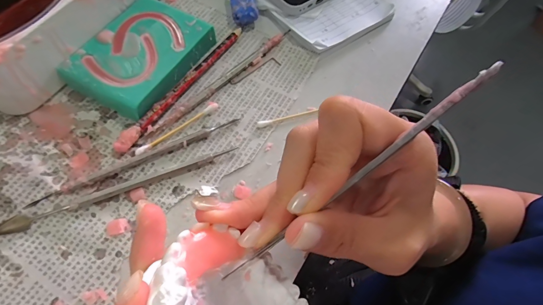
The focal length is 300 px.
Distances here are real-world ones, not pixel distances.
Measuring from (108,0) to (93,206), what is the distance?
6.71 inches

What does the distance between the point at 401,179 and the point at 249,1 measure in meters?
0.23

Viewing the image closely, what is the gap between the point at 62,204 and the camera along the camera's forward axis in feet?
0.66

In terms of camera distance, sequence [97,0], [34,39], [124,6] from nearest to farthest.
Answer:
[34,39] → [97,0] → [124,6]

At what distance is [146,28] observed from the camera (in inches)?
10.02

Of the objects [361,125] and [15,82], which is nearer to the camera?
[361,125]

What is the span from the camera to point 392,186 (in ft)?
0.44

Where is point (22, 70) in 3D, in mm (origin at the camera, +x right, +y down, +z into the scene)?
(-176, -58, 209)

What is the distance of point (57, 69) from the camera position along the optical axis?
0.23 meters

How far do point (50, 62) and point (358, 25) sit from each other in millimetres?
268

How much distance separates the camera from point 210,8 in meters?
0.30

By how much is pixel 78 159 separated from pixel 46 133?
0.04 meters

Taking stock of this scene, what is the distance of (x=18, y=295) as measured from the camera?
0.18 m

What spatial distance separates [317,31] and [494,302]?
0.26 m

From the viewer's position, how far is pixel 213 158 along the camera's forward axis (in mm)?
226

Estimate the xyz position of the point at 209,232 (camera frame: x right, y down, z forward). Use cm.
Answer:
(-2.5, 3.3, 12.1)

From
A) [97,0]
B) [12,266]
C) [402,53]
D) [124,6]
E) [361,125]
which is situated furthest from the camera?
[402,53]

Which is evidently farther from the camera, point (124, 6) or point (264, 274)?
point (124, 6)

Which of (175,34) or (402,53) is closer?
(175,34)

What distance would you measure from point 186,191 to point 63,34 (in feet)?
0.50

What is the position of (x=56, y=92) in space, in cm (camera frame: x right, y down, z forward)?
(-17.6, -4.9, 24.1)

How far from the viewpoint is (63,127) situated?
228mm

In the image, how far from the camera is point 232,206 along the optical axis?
128 millimetres
